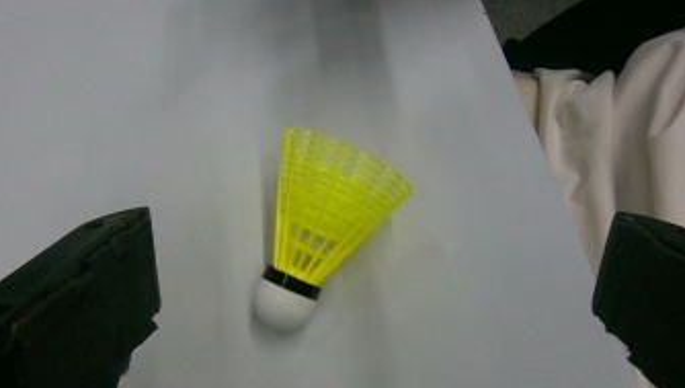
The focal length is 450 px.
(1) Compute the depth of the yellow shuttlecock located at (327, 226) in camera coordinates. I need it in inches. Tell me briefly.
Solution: The range from the camera to the yellow shuttlecock located at (327, 226) is 7.2 inches.
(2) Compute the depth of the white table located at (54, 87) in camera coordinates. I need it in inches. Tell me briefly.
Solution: The range from the camera to the white table located at (54, 87) is 10.3 inches.
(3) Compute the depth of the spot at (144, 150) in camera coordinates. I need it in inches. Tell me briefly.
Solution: The range from the camera to the spot at (144, 150) is 9.6 inches.
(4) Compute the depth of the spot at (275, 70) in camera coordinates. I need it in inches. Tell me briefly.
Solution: The range from the camera to the spot at (275, 70) is 10.6 inches.
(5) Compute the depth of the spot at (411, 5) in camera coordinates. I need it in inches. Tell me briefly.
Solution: The range from the camera to the spot at (411, 5) is 11.5 inches.
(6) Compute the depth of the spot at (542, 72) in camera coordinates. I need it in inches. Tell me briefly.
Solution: The range from the camera to the spot at (542, 72) is 13.0 inches.
